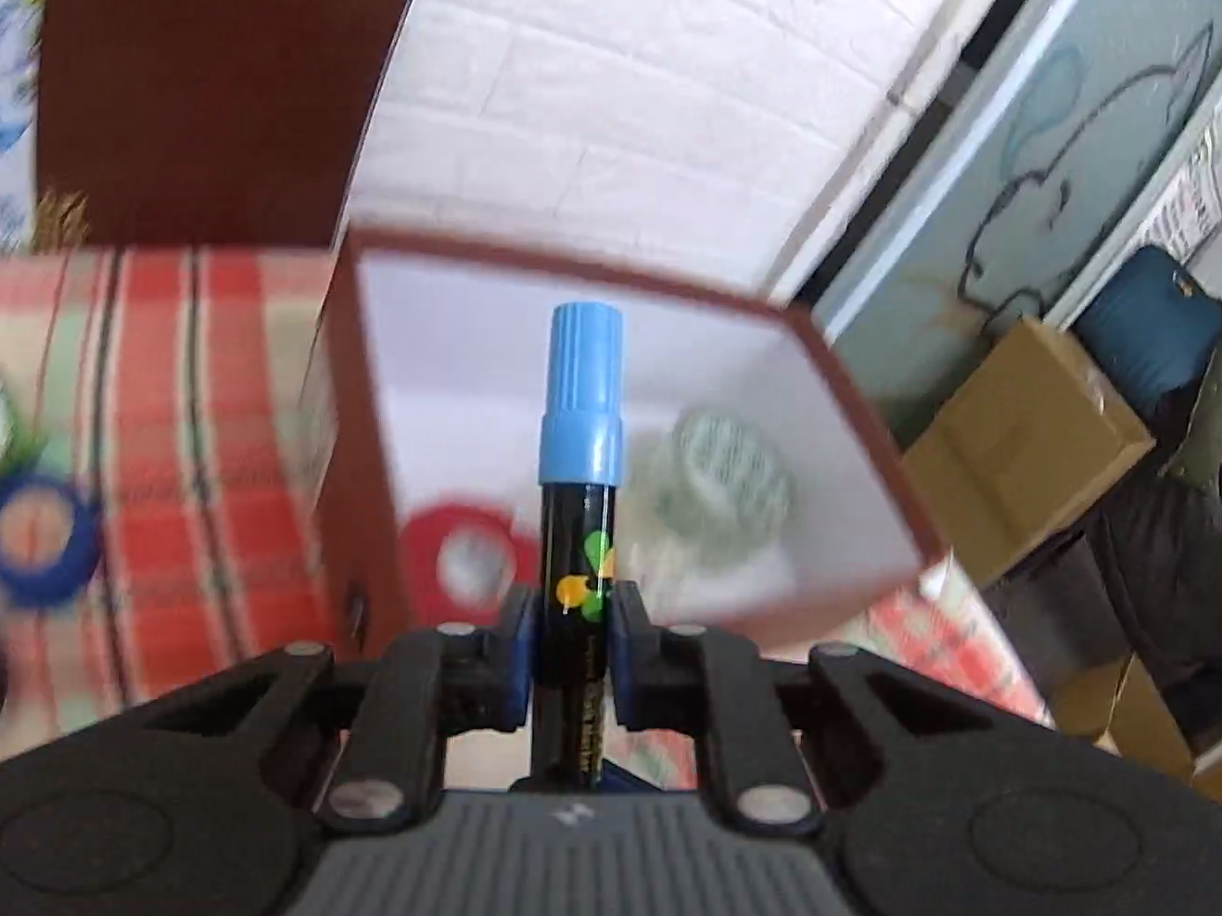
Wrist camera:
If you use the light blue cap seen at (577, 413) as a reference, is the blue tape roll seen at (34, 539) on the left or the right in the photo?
Left.
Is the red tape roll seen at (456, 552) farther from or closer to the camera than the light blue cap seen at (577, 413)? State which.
Farther.
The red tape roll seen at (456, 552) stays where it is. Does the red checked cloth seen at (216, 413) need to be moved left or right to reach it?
Right.
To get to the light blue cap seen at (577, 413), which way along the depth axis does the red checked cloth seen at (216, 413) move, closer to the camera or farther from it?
Closer.
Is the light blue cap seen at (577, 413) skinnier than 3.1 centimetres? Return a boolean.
True
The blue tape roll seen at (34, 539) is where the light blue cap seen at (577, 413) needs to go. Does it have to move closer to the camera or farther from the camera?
Farther.
